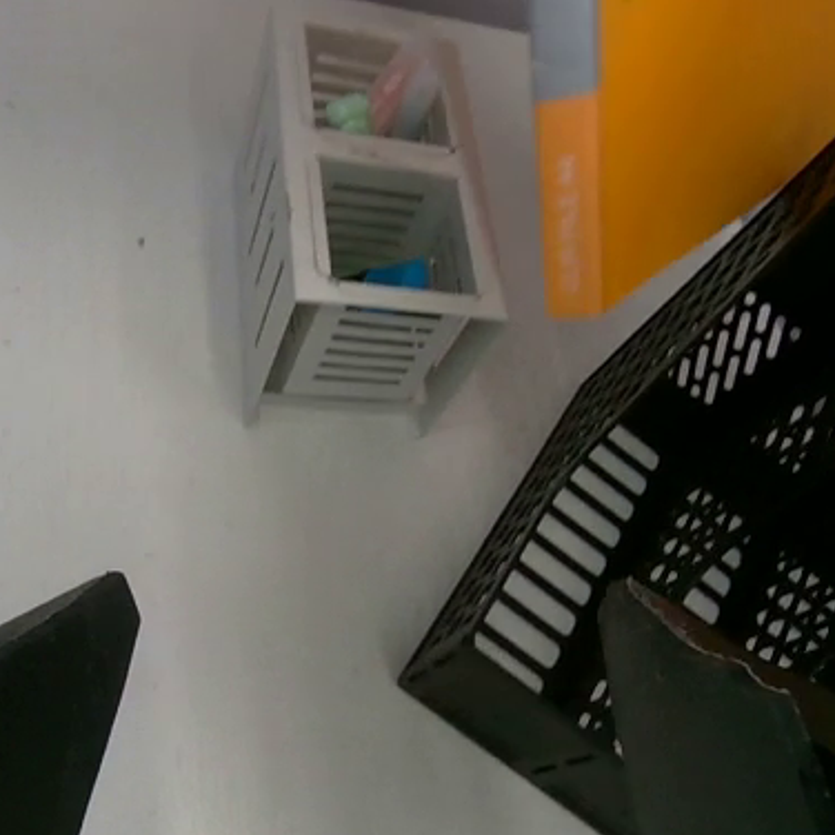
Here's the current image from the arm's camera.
[INFO] end effector lateral offset to the white slotted organizer at (360,189): 17 mm left
[INFO] forward gripper travel left to the white slotted organizer at (360,189): 325 mm
[INFO] approach-axis distance from the fingertips to the orange folder at (696,78): 256 mm
